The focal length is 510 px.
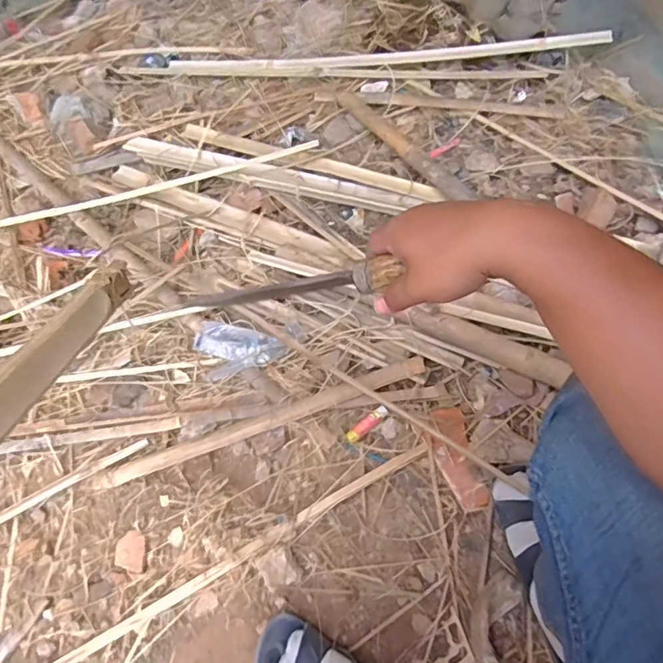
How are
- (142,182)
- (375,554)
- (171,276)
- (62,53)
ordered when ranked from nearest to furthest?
(375,554), (171,276), (142,182), (62,53)

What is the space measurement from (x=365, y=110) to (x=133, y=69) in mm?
533

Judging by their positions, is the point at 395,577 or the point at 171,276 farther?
the point at 171,276

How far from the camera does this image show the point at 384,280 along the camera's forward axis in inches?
16.13

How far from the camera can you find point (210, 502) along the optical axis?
745mm

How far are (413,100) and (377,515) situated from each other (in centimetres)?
78.1

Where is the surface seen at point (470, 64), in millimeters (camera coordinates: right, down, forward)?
(290, -555, 1052)

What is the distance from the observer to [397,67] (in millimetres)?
1061

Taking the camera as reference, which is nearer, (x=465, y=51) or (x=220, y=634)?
(x=220, y=634)

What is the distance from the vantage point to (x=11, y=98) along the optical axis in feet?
3.350

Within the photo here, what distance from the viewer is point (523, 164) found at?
3.107ft

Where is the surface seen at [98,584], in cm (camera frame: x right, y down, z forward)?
(-32.9, 35.7, 71.2)

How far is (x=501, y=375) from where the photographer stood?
0.778 metres

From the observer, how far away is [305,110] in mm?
1032

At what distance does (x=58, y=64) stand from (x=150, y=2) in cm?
26.8

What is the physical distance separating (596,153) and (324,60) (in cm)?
57.2

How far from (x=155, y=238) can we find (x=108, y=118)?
0.319 metres

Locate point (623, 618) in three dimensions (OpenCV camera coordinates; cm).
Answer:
(20.0, 19.7, 34.7)

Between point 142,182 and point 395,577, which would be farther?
point 142,182

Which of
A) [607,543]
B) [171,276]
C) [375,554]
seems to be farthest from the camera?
[171,276]

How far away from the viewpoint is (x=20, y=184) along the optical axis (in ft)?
3.181

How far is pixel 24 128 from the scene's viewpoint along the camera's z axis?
3.349ft

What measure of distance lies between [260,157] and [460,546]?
0.754 m
